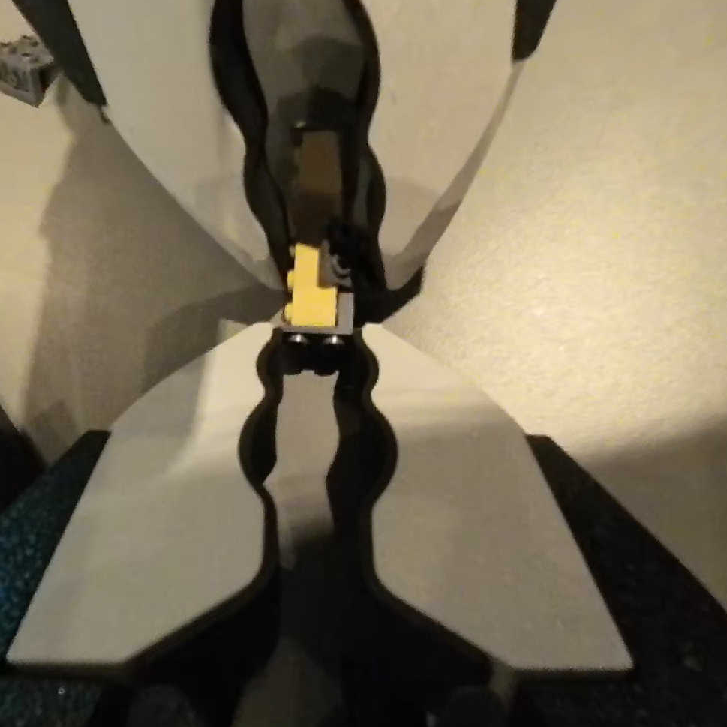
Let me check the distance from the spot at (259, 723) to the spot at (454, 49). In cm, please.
14 cm
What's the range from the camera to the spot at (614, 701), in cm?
6 cm
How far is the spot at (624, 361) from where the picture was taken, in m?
0.15 m
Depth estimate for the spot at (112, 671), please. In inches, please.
2 in
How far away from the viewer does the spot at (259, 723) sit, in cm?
13 cm
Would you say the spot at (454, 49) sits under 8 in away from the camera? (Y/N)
Y
